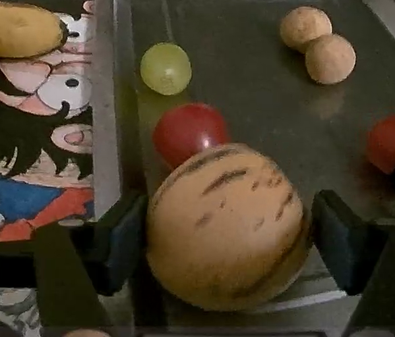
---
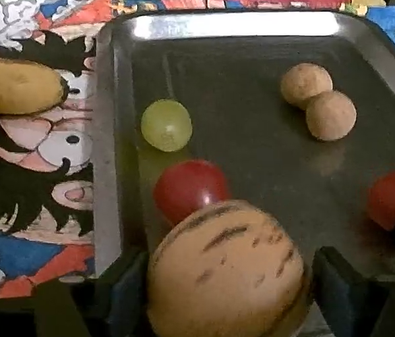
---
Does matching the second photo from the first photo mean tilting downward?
No
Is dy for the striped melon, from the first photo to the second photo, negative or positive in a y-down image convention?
Positive
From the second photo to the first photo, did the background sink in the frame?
No
